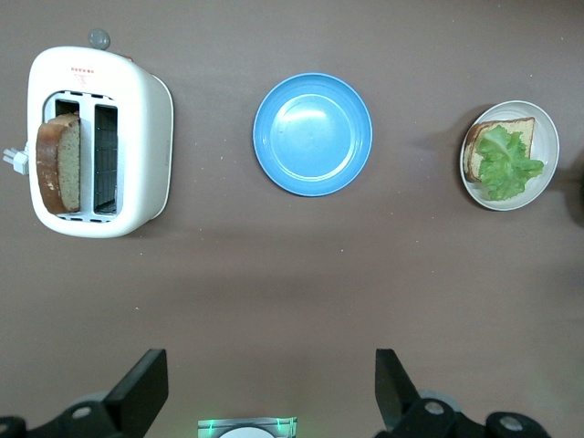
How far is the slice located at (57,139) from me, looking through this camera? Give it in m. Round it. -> 0.36 m
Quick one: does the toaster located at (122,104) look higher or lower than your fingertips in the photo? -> Higher
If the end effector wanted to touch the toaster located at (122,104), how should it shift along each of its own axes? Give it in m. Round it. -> Left: 0.19 m, up: 0.18 m, forward: 0.26 m
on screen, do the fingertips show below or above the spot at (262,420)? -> Above
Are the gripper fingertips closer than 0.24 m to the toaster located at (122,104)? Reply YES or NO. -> NO
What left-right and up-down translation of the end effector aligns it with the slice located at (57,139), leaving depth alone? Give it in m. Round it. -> Left: 0.23 m, up: 0.13 m
